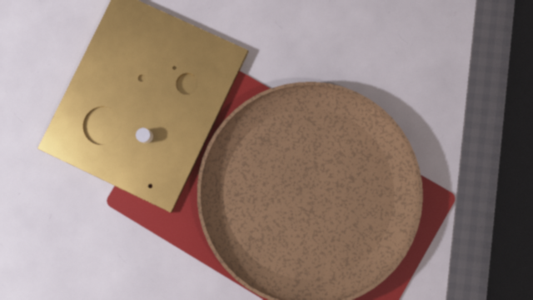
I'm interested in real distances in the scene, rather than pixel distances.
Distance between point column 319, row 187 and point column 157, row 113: 21.6 cm
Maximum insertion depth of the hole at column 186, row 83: 0.6 cm
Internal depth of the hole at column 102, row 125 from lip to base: 0.4 cm
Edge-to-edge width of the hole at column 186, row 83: 2.7 cm
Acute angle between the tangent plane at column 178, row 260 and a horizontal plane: 0°
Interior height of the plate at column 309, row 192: 2.0 cm
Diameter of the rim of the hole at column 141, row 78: 0.9 cm
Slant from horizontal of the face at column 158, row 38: 0°
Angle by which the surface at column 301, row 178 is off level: 0°
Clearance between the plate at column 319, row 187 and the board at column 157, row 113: 1.6 cm
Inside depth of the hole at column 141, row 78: 0.3 cm
